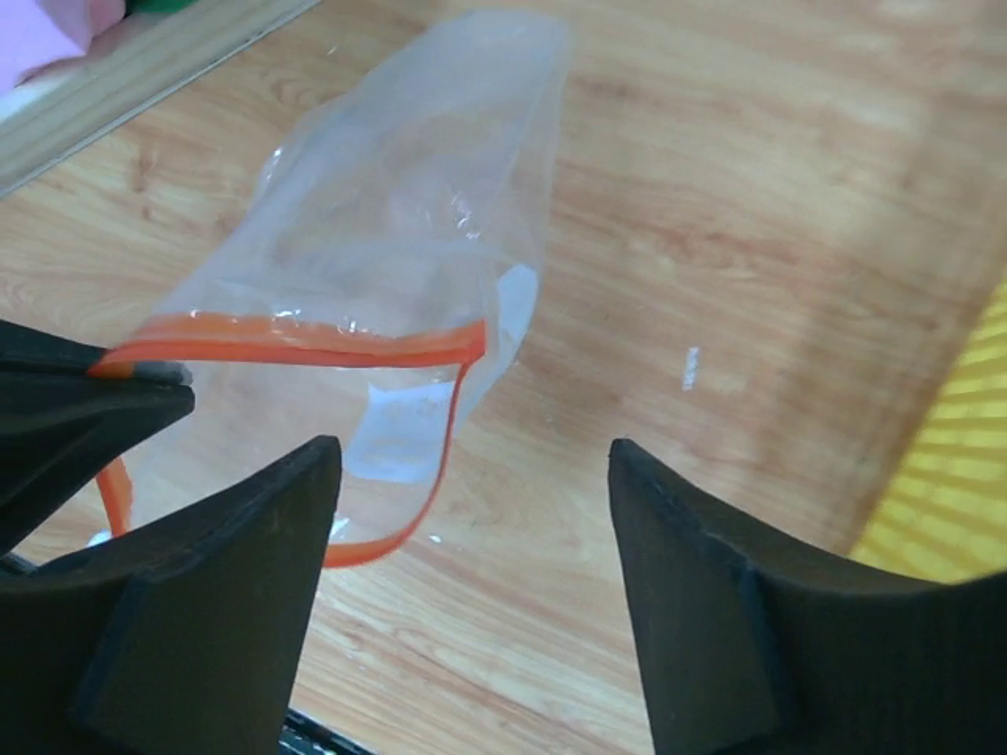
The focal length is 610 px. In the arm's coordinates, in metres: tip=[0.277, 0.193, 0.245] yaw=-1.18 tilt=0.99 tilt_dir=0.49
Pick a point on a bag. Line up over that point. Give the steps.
Bag: pixel (389, 195)
Where the gripper would land: (540, 448)
Offset right in the picture ~ -0.095 m
Offset up in the picture ~ 0.160 m
Picture right, in the arm's axes = (cos(yaw), sin(yaw)) = (cos(-1.18), sin(-1.18)) = (0.381, -0.925)
Picture up, in the arm's axes = (-sin(yaw), cos(yaw)) = (0.925, 0.381)
Move = offset right * picture right + offset up * picture up = -0.095 * (0.381, -0.925) + 0.160 * (0.925, 0.381) = (0.112, 0.149) m
Goal = tip + move = (0.277, 0.193) + (0.112, 0.149) = (0.389, 0.342) m
Distance to move = sqrt(0.112**2 + 0.149**2) = 0.186 m
Lined up before the move (within 0.02 m)? 0.186 >= 0.02, so no
